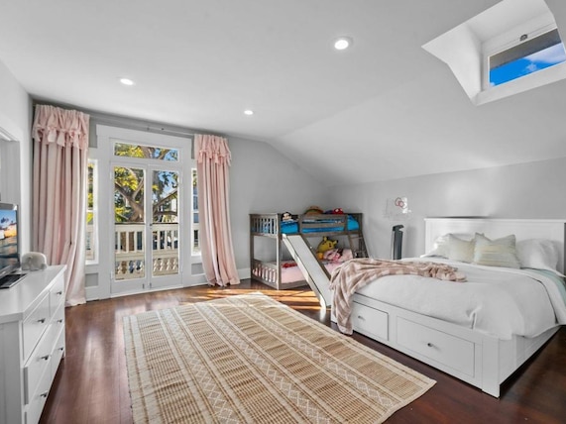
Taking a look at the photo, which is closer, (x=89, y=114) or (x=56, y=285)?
(x=56, y=285)

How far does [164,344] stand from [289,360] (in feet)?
3.72

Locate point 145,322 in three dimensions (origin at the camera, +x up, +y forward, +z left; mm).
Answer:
(-1146, 3044, 1423)

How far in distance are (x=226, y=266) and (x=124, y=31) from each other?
11.1 feet

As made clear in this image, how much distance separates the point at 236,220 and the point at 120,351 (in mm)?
2768

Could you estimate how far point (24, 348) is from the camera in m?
1.36

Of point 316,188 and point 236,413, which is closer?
point 236,413

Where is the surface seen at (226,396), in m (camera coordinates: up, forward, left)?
(-1.15, 1.80, 0.35)

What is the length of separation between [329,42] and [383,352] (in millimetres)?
2476

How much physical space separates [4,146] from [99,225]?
1315 mm

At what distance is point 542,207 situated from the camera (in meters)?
3.04

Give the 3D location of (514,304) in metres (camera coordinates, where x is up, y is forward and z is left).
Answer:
(-0.63, 1.90, -1.58)

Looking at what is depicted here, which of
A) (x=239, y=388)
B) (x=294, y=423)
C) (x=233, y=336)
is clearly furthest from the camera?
(x=233, y=336)

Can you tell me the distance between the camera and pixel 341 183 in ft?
18.7

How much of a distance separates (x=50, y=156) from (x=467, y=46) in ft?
15.1

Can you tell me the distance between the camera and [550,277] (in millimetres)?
2488

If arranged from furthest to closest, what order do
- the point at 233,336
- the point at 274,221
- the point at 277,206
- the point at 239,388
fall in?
the point at 277,206 > the point at 274,221 > the point at 233,336 > the point at 239,388

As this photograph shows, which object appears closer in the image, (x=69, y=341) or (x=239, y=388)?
(x=239, y=388)

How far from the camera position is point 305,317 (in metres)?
3.09

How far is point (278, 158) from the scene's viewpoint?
540cm

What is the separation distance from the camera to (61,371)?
2.19m

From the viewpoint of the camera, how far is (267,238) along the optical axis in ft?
17.2

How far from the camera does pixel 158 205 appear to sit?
4.39 m
